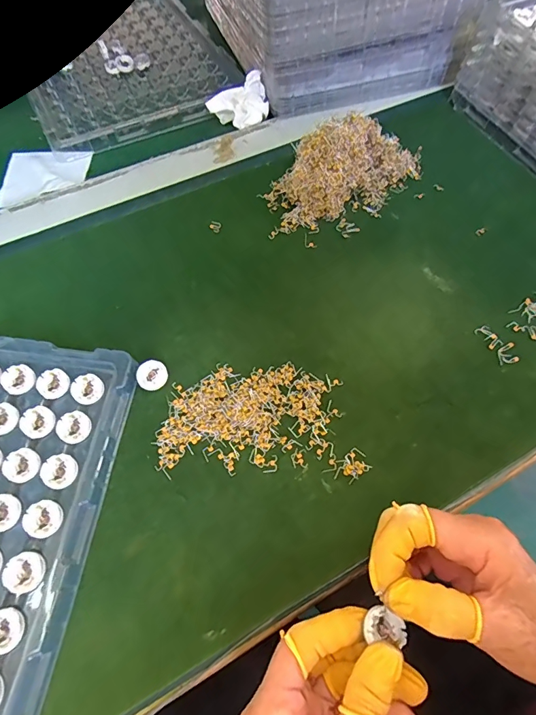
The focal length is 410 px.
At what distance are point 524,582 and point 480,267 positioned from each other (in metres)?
0.276

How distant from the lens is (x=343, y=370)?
13.15 inches

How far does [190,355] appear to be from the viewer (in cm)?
33.9

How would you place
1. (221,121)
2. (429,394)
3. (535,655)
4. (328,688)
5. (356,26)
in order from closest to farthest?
(535,655) < (328,688) < (429,394) < (356,26) < (221,121)

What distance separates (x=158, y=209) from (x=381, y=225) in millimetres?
225

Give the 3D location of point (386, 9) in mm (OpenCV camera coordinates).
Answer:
(123, -362, 425)

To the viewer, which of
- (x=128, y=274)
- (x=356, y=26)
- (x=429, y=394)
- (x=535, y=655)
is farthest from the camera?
(x=356, y=26)

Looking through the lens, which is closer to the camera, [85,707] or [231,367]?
[85,707]

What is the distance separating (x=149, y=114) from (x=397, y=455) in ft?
1.567

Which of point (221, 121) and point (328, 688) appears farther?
point (221, 121)

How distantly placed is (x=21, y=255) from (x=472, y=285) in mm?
423

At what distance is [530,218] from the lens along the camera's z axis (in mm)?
410

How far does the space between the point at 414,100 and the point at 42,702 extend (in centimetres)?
67.0

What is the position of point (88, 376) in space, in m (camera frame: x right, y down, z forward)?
(-0.140, 0.015, 0.318)

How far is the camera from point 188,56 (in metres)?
0.564

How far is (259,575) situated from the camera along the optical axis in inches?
10.71

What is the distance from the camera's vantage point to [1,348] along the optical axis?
32.3 cm

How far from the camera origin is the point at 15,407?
12.12 inches

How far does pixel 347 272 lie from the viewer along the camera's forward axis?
0.383 metres

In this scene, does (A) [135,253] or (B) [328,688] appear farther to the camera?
(A) [135,253]

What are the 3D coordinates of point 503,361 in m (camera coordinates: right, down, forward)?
(0.197, 0.004, 0.341)

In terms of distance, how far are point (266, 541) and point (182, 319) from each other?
0.191 metres

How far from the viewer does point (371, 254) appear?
0.395m
